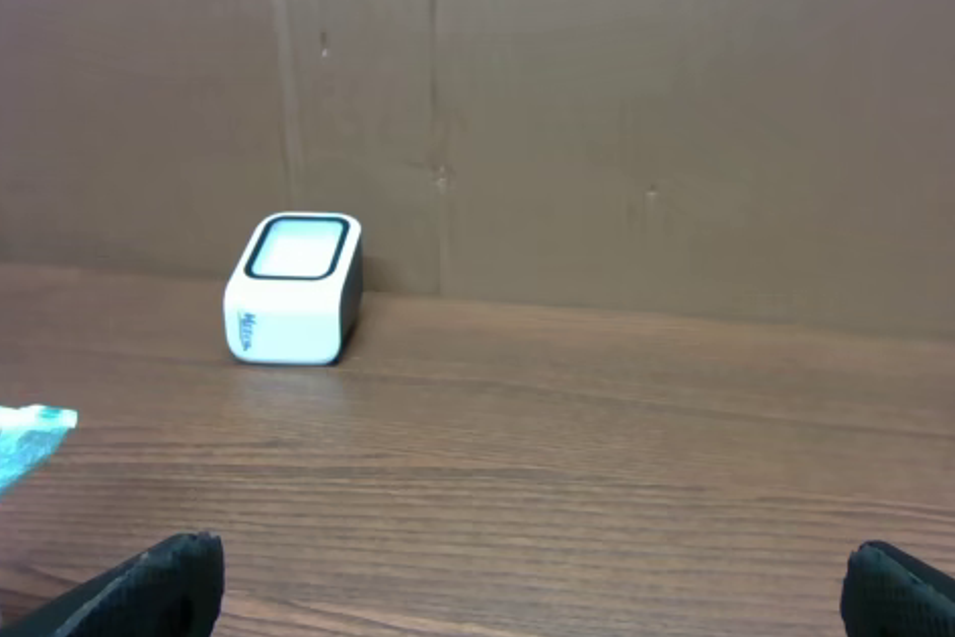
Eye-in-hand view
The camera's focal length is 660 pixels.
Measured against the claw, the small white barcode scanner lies left.
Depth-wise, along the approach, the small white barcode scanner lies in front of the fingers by 15.1 inches.
